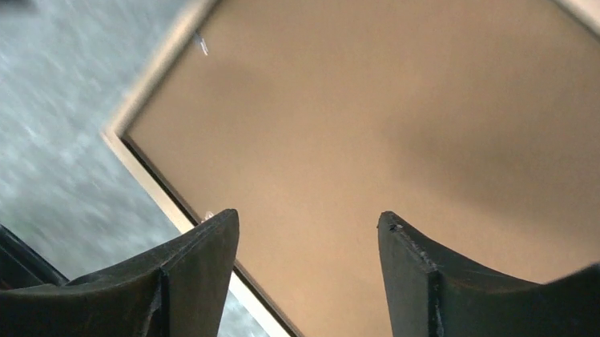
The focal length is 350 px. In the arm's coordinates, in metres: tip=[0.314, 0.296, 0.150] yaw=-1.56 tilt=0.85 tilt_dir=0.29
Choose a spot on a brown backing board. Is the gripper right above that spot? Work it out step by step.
Brown backing board: pixel (428, 102)
Going straight down, the gripper lands at: (367, 187)
Error right in the image ≈ 0.047 m
Error up in the image ≈ 0.065 m
Image right, in the arm's axes = (cos(yaw), sin(yaw)) = (cos(-1.56), sin(-1.56)) = (0.011, -1.000)
Image up, in the arm's axes = (-sin(yaw), cos(yaw)) = (1.000, 0.011)
Move = error right × image right + error up × image up = 0.047 × (0.011, -1.000) + 0.065 × (1.000, 0.011) = (0.066, -0.046) m
New position = tip + move = (0.314, 0.296) + (0.066, -0.046) = (0.380, 0.250) m
Distance to move = √(0.066² + (-0.046)²) = 0.080 m
Lined up (within 0.02 m)? 0.080 ≥ 0.02, so no
